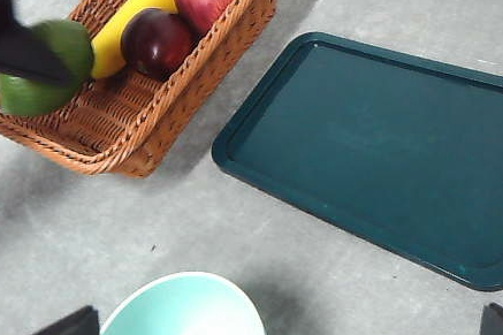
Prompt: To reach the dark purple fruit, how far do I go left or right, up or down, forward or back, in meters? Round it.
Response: 0.12 m to the left; 0.03 m up; 0.38 m forward.

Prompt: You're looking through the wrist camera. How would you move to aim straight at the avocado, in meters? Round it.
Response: 0.18 m to the left; 0.03 m up.

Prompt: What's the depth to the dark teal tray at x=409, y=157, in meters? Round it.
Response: 0.39 m.

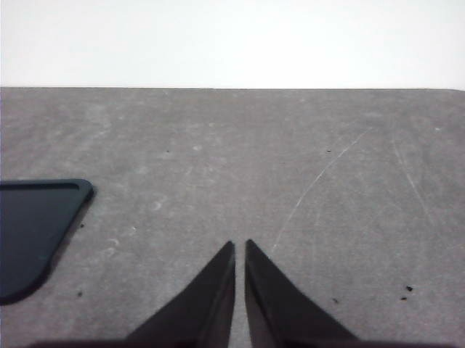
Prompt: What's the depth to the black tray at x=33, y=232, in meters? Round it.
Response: 0.31 m.

